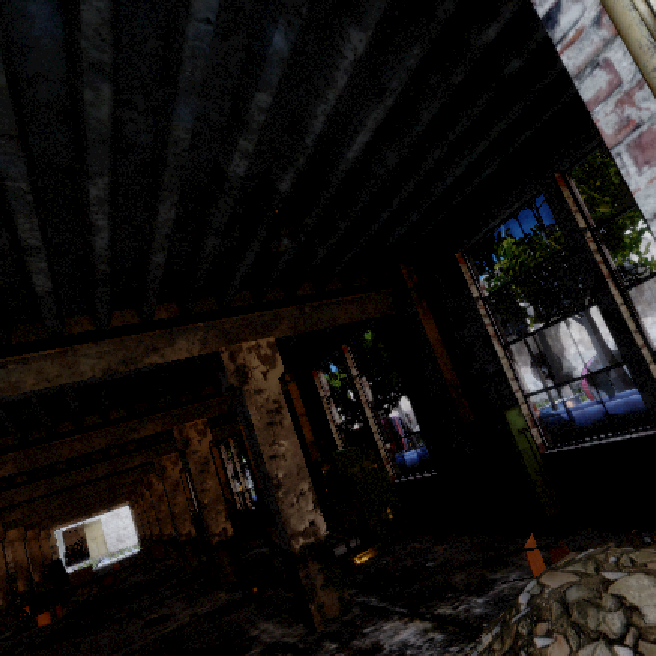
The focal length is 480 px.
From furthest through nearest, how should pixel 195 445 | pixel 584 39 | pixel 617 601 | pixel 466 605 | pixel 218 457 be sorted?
pixel 218 457
pixel 195 445
pixel 466 605
pixel 617 601
pixel 584 39

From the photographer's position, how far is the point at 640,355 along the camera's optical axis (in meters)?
5.00

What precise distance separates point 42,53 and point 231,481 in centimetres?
2207

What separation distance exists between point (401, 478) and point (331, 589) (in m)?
3.98

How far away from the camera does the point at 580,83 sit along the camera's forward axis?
6.30 feet

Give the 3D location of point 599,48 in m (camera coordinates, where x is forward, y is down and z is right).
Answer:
(1.83, -1.10, 1.08)

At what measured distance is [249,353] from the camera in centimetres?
708

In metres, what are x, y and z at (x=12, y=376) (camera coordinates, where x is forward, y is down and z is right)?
(5.96, 0.58, -3.66)

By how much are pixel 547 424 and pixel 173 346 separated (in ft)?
22.4

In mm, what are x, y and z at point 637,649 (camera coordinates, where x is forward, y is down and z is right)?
(2559, 1832, 1760)

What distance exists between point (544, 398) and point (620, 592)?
31919mm

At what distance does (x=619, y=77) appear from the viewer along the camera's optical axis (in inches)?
70.2

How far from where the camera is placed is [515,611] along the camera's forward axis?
3374 millimetres

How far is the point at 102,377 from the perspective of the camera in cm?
647

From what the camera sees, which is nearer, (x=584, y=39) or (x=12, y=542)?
(x=584, y=39)

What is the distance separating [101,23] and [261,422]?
5.06 meters

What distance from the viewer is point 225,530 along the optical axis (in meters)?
11.6

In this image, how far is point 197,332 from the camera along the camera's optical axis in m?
6.93

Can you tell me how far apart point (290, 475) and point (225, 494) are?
18.2 meters

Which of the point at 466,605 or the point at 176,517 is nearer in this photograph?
the point at 466,605

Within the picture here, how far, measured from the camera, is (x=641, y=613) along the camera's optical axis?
2693 millimetres

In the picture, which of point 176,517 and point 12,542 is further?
point 12,542

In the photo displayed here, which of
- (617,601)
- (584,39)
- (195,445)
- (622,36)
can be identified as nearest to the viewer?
(622,36)
